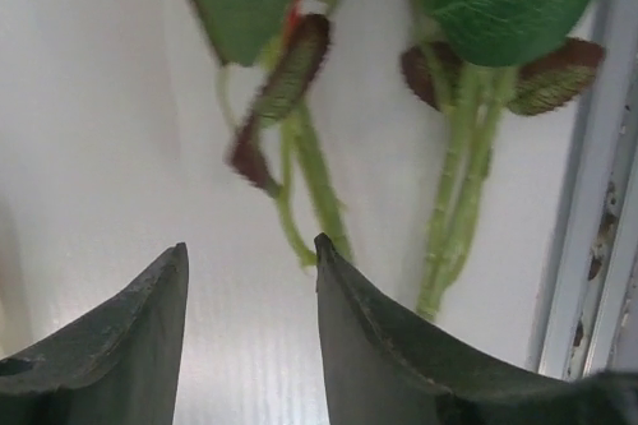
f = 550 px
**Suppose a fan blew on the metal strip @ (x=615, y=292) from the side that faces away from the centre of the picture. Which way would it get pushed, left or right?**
left

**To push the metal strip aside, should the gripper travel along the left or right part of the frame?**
right

